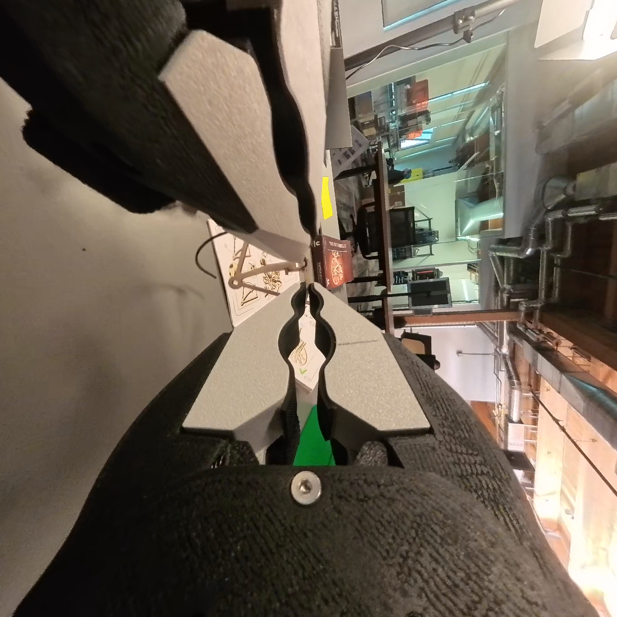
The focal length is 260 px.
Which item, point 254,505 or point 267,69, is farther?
point 267,69

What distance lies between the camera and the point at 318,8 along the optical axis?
2.95 inches

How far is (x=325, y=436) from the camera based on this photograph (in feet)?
1.030

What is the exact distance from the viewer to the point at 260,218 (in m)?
0.079

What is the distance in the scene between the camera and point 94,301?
0.125m

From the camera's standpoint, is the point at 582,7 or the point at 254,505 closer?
the point at 254,505

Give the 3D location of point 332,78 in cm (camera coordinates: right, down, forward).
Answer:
(4.8, -45.3, 51.1)

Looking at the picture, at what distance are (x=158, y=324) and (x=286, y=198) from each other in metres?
0.117

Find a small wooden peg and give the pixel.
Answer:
[300, 264]

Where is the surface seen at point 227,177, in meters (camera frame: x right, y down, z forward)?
(-0.019, -0.031, 0.062)

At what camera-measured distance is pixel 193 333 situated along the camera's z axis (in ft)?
0.595

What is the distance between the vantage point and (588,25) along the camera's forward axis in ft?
1.593

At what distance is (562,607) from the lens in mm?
39

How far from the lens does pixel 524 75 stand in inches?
144.66

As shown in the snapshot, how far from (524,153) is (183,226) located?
5.441 metres

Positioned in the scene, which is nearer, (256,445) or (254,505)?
(254,505)

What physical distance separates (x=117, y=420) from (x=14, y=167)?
0.118 meters

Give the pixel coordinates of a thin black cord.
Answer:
[196,258]
